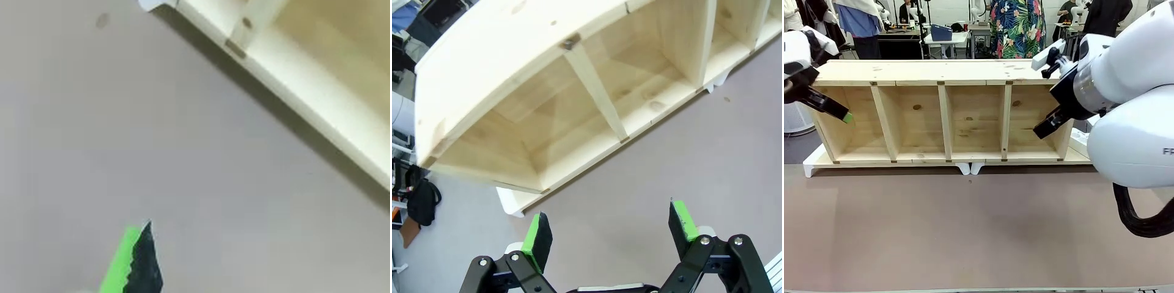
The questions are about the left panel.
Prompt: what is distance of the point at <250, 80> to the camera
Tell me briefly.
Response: The point at <250, 80> has a depth from the camera of 48.1 centimetres.

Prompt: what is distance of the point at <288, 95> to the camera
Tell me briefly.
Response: The point at <288, 95> has a depth from the camera of 42.1 centimetres.

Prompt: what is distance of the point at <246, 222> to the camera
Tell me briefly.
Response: The point at <246, 222> has a depth from the camera of 44.8 centimetres.

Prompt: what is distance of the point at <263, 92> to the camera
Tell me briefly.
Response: The point at <263, 92> has a depth from the camera of 48.0 centimetres.

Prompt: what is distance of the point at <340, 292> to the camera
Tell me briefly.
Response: The point at <340, 292> has a depth from the camera of 44.5 centimetres.

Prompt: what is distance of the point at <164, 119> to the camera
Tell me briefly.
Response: The point at <164, 119> has a depth from the camera of 45.8 centimetres.

